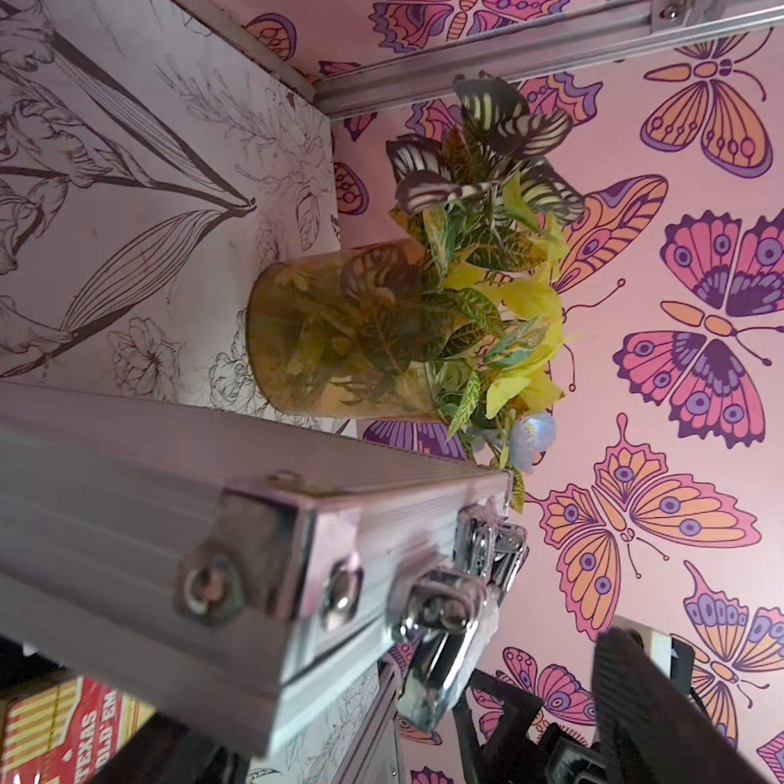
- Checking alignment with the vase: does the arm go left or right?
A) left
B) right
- A
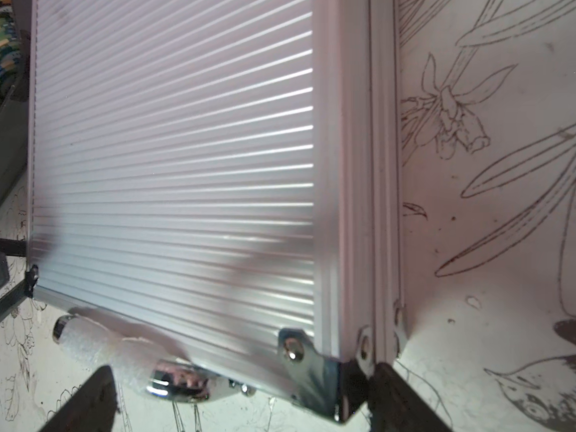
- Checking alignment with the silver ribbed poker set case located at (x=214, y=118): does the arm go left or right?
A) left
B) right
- A
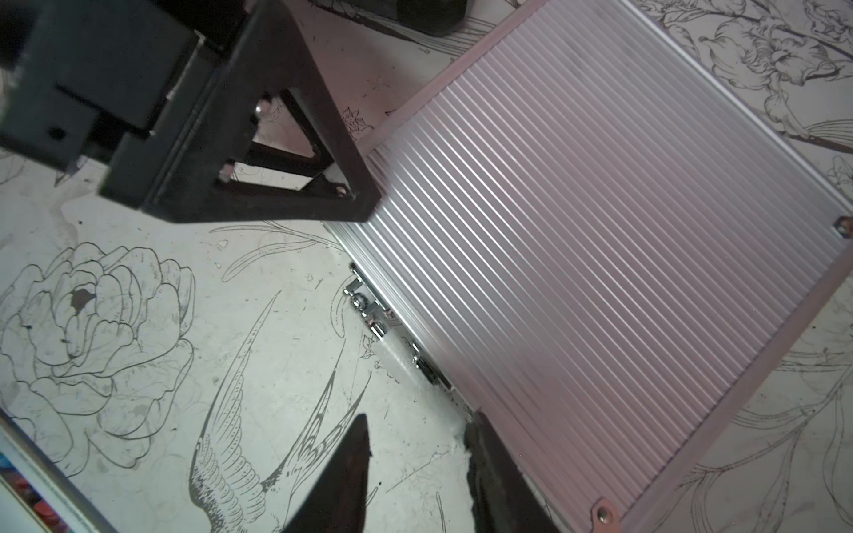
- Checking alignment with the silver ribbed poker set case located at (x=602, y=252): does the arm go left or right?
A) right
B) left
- A
